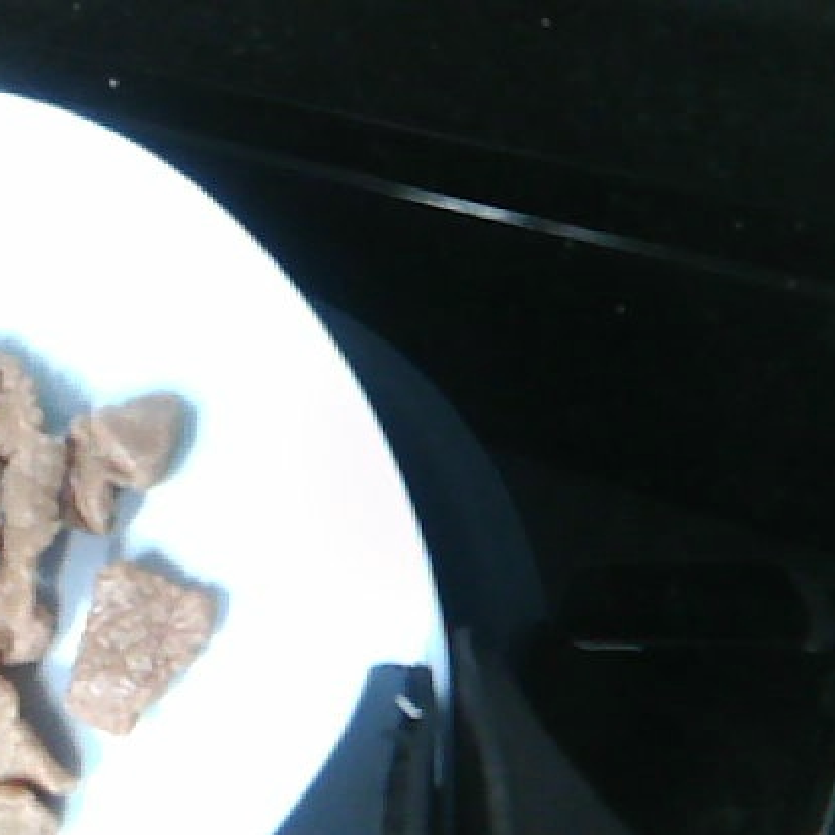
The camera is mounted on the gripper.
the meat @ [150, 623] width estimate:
0.6 in.
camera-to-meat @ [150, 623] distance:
5.9 in.
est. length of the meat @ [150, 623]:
1.0 in.
